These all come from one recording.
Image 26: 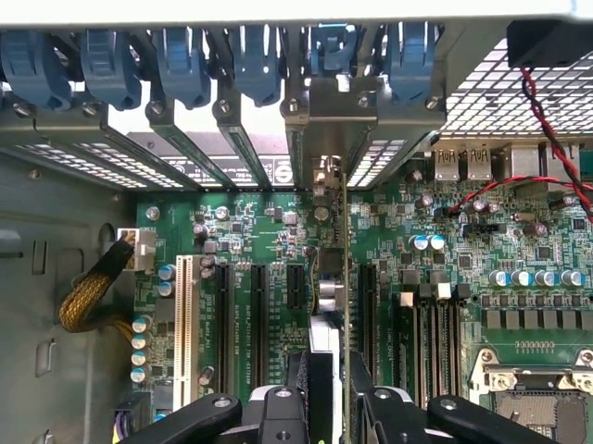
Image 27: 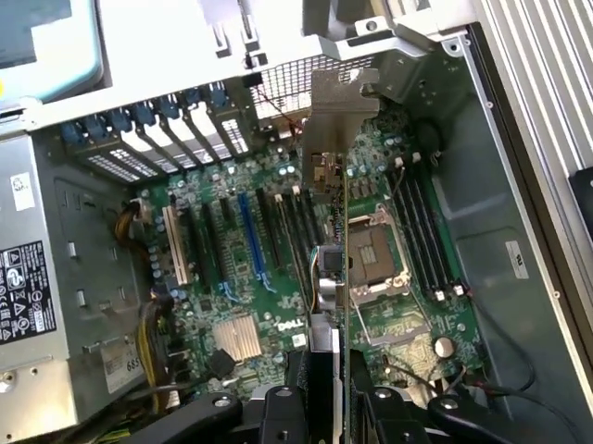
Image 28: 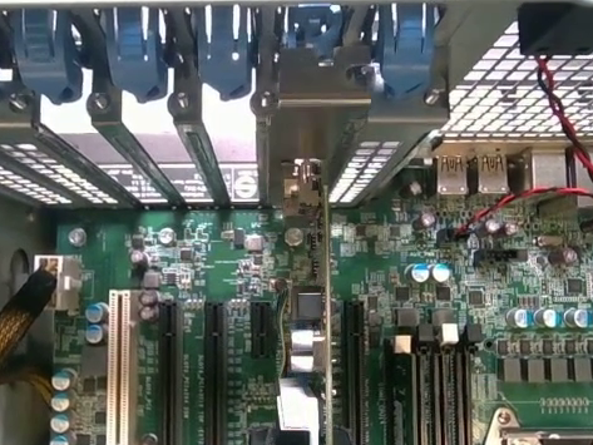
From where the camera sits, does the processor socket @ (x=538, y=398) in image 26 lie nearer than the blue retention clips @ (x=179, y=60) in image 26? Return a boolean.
False

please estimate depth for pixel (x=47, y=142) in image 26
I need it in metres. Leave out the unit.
0.119

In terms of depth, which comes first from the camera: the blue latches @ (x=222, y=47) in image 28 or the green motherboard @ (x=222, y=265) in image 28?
blue latches

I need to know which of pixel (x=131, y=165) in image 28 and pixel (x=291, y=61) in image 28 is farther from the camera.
pixel (x=131, y=165) in image 28

